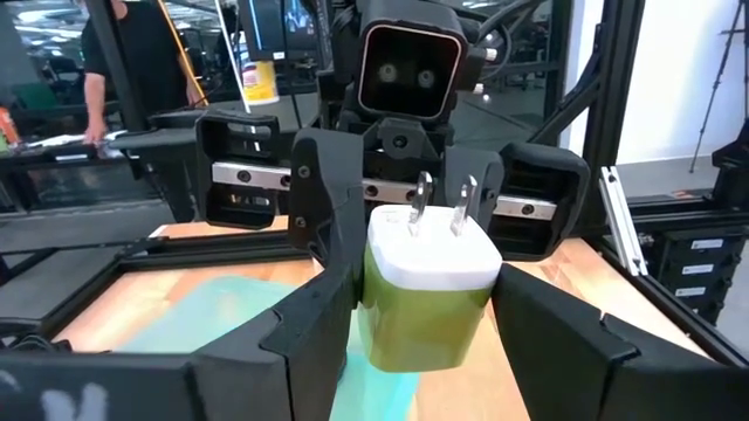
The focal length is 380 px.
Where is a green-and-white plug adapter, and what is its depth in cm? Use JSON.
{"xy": [433, 257], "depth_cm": 9.6}
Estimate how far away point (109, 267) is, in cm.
57.3
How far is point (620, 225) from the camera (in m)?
0.511
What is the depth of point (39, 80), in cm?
297.3
